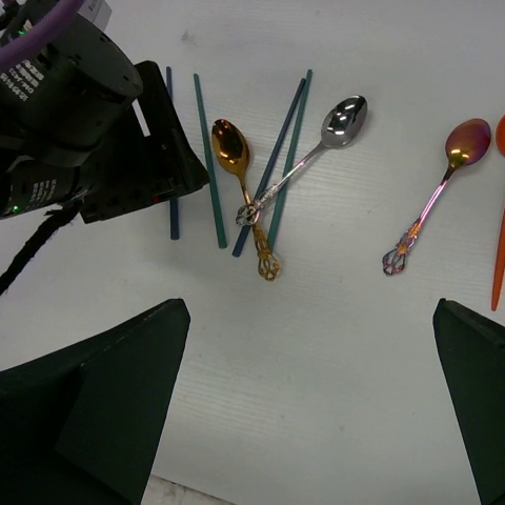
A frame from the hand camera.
Looking at the image, are the gripper's fingertips to the left or to the right of the silver spoon at pixel (343, 123)? Answer in JSON. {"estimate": "left"}
the spot where the iridescent purple spoon at pixel (469, 141) is: what camera-relative move (left/right, up/down, forward/back) gets the silver spoon at pixel (343, 123) there? Give it in centimeters. Positive means left and up and forward. Answer in JSON. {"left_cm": -10.7, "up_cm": -2.1, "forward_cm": -2.0}
